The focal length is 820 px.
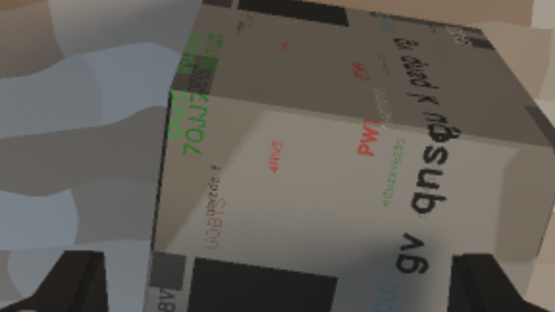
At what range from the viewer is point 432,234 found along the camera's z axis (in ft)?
0.517

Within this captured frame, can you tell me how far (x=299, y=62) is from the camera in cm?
17.1

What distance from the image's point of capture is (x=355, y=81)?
16.5 cm

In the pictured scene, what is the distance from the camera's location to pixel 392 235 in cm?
15.8

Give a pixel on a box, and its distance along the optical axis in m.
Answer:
(330,216), 0.156 m
